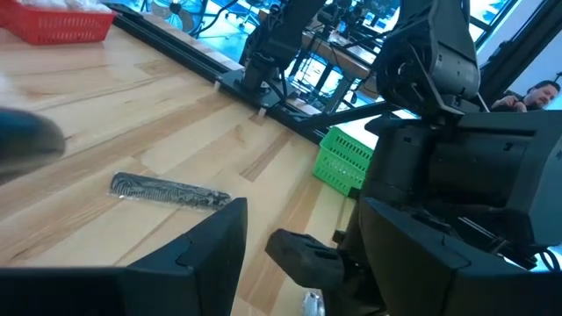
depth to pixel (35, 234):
0.223 metres
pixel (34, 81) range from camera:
0.363 metres
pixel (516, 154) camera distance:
0.154 metres
